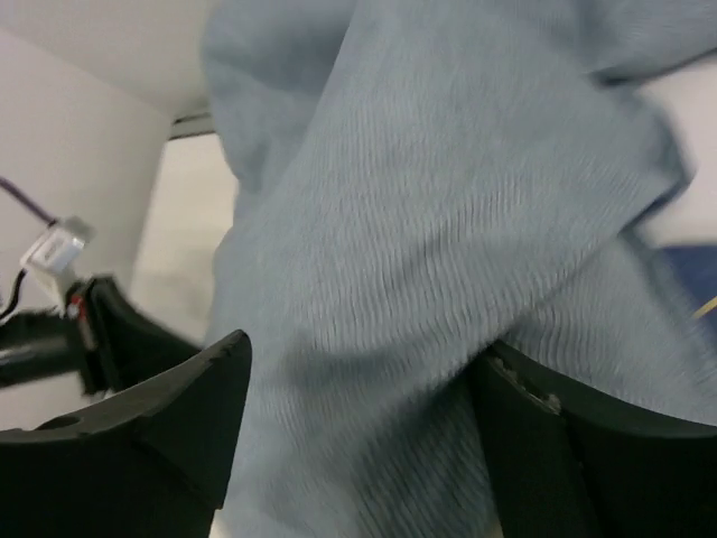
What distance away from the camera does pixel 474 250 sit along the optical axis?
151mm

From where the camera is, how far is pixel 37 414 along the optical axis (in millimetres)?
674

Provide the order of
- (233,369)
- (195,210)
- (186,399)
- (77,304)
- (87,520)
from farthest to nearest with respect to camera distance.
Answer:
(195,210), (77,304), (233,369), (186,399), (87,520)

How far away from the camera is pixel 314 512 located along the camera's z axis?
5.17 inches

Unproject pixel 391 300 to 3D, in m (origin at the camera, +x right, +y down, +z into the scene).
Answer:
(0.008, 0.009, 0.132)

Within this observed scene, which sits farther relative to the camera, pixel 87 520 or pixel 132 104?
pixel 132 104

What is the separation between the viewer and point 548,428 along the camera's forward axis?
0.273ft

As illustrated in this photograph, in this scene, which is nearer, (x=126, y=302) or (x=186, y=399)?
(x=186, y=399)

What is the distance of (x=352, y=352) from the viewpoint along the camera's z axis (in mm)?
132

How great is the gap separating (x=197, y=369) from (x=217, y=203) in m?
0.508

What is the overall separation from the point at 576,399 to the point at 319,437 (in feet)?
0.252

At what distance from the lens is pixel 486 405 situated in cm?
12.3

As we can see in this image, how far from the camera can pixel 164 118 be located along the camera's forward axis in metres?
0.788

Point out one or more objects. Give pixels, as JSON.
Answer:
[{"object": "pillowcase", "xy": [415, 258]}]

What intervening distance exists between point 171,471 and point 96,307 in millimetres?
332

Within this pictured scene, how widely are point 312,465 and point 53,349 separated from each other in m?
0.322

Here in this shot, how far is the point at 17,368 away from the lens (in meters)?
0.344

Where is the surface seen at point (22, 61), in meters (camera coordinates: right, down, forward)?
(-0.485, -0.300, 0.621)
